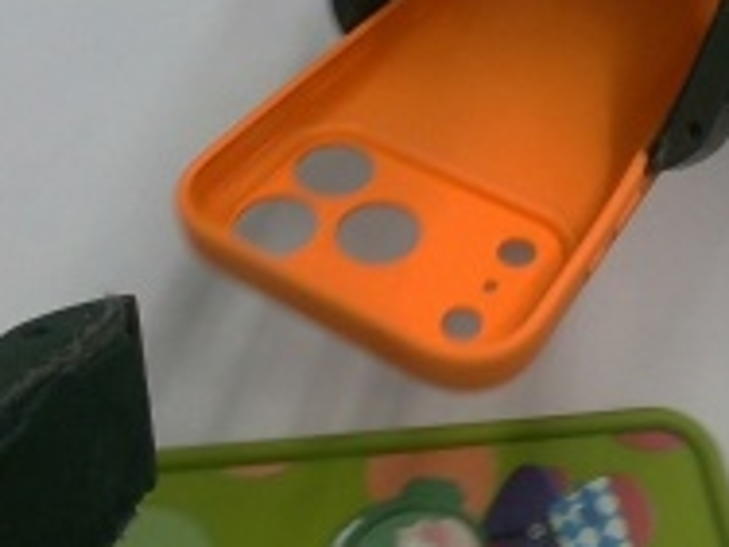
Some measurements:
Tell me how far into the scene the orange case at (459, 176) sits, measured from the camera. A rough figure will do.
The camera is 17 centimeters from the orange case at (459, 176).
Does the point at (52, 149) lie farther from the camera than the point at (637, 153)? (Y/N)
Y
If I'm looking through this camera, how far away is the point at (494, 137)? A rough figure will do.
It's about 18 centimeters away.
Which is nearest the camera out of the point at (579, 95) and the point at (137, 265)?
The point at (579, 95) is the nearer one.
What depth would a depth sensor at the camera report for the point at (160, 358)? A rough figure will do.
Its depth is about 23 centimeters.
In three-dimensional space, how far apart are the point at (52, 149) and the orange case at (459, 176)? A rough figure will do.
Roughly 16 centimeters in a straight line.
